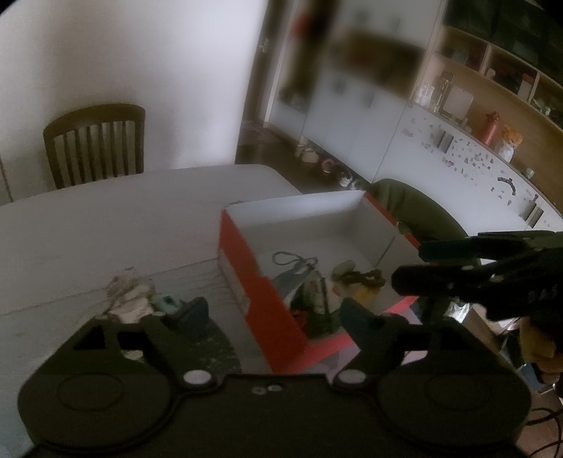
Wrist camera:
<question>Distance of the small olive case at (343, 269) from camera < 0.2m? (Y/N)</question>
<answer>N.</answer>
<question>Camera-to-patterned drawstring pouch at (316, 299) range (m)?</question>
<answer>Around 0.312m.</answer>
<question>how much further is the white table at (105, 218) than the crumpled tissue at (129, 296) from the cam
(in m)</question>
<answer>It's 0.110m farther away.</answer>
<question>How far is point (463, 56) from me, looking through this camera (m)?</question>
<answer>Estimated at 1.139m.</answer>
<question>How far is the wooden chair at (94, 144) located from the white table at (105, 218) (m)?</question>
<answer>It's about 0.693m.</answer>
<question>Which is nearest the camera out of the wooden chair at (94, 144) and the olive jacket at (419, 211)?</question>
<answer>The olive jacket, I think.</answer>
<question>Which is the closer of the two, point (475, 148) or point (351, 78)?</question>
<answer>Closer: point (475, 148)</answer>
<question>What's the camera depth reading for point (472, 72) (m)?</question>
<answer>Somewhere near 1.110m.</answer>
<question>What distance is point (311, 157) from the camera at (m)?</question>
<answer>That's 2.411m.</answer>
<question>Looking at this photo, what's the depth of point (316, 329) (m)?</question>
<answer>Looks like 0.312m.</answer>
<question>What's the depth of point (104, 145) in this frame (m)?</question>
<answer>Looks like 0.837m.</answer>
